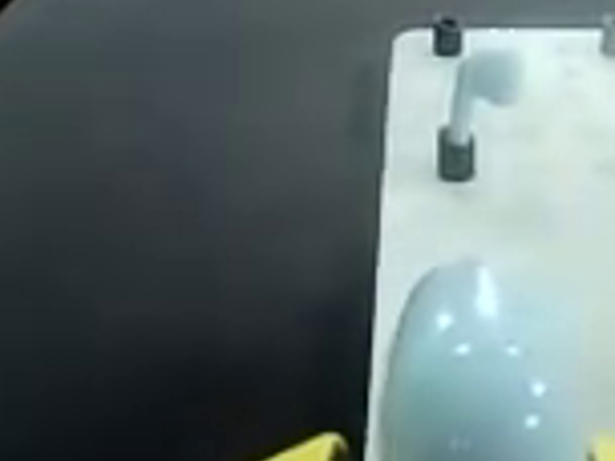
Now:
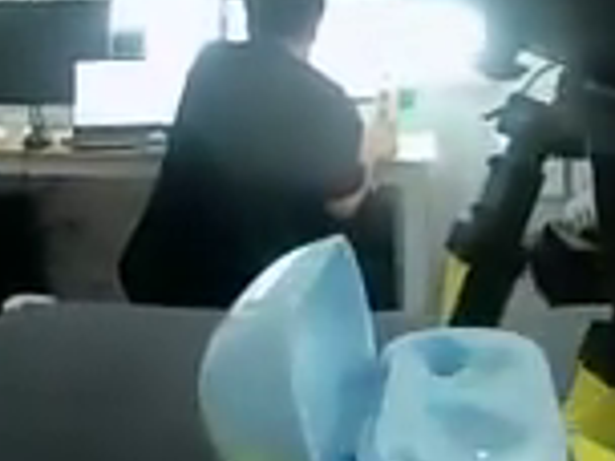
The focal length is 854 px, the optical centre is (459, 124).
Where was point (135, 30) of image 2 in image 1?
out of view
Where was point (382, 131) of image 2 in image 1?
out of view
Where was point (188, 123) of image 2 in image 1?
out of view
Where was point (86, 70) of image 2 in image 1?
out of view
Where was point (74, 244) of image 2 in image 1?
out of view
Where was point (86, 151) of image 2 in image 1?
out of view
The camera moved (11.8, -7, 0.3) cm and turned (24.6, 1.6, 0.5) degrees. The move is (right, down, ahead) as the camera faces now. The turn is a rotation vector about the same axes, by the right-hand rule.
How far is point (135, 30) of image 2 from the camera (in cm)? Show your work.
Same point in image 1: out of view, so can't triangulate
Depth ≈ 262.8 cm
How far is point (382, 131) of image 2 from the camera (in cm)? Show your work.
Same point in image 1: out of view, so can't triangulate
Depth ≈ 221.1 cm
